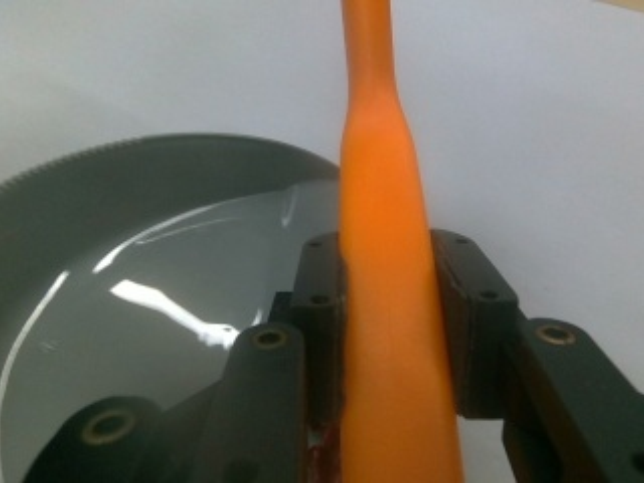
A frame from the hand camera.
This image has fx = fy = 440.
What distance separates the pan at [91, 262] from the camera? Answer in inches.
That's 7.2 in.
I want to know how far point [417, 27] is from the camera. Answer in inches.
About 11.6 in.
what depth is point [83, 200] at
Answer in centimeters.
18.1 cm, roughly.
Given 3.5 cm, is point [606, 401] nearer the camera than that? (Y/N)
N
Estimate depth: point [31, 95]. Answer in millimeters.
Maybe 269 mm.
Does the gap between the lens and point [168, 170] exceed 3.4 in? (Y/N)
Y
